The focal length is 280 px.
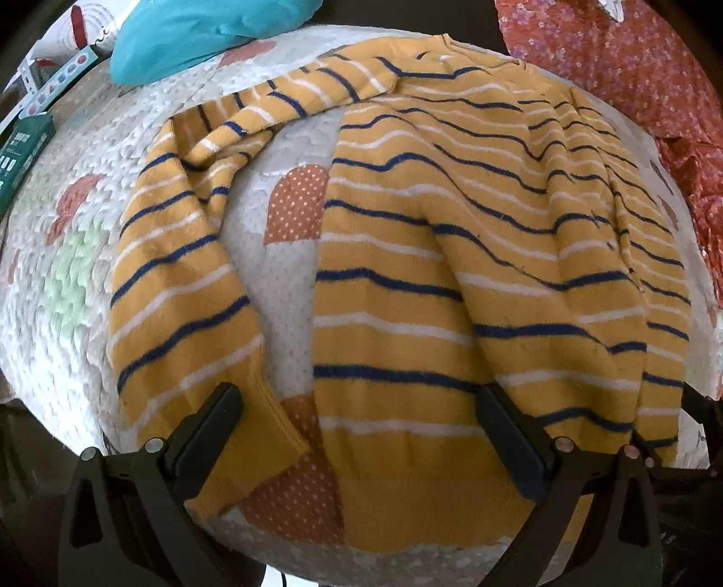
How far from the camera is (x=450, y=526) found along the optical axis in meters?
0.089

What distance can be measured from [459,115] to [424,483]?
243mm

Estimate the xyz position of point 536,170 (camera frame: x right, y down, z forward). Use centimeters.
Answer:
(12.9, -9.7, 15.4)

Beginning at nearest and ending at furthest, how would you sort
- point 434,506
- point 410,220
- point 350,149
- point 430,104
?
point 434,506 → point 410,220 → point 350,149 → point 430,104

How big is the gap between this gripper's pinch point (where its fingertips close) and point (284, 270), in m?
0.063

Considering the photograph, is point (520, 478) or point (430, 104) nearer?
point (520, 478)

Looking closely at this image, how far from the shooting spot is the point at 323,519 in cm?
10.1

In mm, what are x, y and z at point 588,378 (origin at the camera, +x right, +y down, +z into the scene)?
(96, 31, 84)

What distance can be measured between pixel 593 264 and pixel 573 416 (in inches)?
3.15

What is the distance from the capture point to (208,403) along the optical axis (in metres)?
0.085

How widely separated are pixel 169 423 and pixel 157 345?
35mm

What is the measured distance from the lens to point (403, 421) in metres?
0.103

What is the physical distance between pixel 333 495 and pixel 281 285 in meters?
0.103

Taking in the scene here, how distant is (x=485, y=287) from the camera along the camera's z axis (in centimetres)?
10.7

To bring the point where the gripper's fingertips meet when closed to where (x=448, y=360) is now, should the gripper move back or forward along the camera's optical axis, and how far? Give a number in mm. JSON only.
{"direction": "back", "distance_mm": 20}

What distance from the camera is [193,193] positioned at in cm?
13.6

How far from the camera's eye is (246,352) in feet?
0.378

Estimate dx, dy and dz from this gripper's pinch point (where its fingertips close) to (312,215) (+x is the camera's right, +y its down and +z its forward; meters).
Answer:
(-0.025, -0.084, 0.017)

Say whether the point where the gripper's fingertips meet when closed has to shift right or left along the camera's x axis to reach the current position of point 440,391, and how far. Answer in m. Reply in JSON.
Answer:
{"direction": "right", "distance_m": 0.034}

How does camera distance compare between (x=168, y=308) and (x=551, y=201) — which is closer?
(x=168, y=308)

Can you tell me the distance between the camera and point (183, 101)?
210 mm

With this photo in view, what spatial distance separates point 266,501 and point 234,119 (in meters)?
0.234

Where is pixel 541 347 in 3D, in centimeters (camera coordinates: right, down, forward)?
(7.4, 1.8, 9.5)

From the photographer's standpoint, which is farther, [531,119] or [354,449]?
[531,119]

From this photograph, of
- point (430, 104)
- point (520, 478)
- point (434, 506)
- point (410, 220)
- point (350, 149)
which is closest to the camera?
point (520, 478)

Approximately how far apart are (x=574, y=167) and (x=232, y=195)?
0.886 ft

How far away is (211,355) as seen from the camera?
10.8cm
